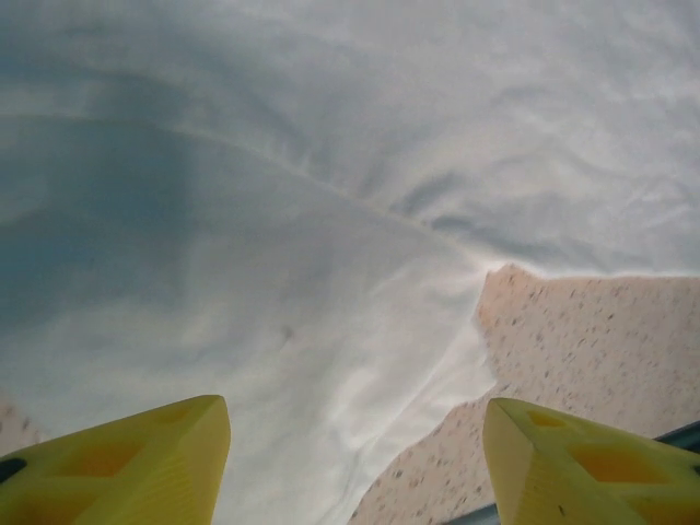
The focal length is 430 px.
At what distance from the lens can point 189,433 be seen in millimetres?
75

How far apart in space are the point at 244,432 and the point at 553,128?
8.03 inches

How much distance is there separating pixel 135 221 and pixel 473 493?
0.685ft

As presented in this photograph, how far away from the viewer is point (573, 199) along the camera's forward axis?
232mm

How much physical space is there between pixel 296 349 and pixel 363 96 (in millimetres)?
100

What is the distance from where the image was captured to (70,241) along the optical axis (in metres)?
0.123

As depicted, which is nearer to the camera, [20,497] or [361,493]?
[20,497]

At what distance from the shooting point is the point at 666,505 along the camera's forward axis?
0.189 feet

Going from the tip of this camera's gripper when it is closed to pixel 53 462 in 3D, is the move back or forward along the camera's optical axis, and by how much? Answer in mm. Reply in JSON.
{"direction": "back", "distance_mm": 29}

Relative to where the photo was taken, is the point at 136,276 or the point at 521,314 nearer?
the point at 136,276

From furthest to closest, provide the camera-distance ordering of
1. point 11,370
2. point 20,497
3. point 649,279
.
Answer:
point 649,279
point 11,370
point 20,497

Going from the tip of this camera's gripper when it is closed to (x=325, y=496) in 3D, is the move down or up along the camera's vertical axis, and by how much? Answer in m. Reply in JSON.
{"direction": "down", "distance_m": 0.064}

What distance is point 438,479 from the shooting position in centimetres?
20.8

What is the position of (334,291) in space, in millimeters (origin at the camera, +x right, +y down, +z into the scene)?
(-6, 12, 167)

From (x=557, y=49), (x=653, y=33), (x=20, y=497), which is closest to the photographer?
(x=20, y=497)

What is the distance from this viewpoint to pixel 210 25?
13.4cm

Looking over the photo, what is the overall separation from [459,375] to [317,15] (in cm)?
16.6

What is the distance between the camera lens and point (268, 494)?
0.165m

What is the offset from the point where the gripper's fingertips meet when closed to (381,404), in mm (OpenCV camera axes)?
(12, 28, 93)

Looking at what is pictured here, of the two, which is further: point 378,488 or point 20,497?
point 378,488

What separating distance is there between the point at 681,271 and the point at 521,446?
30.6 cm

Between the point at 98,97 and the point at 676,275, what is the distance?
0.354m

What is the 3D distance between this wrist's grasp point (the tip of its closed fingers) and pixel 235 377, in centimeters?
7.3

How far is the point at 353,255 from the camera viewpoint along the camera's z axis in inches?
6.65

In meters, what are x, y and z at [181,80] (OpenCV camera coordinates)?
(-0.053, -0.056, 0.131)

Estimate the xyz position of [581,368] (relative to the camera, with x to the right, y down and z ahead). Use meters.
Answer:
(0.140, 0.064, 0.255)

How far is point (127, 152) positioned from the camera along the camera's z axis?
0.127 meters
